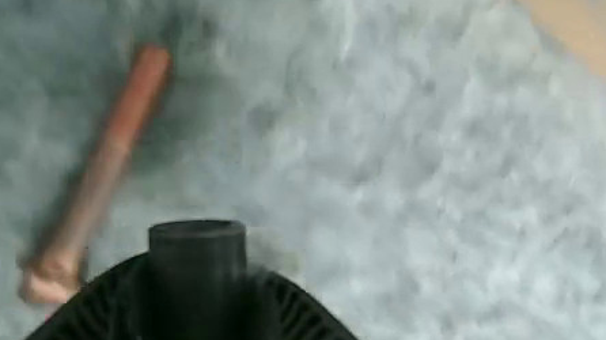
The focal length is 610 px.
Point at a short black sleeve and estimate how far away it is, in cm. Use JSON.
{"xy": [196, 318], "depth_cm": 10.7}
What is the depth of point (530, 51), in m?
0.185
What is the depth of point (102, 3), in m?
0.172
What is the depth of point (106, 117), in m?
0.171
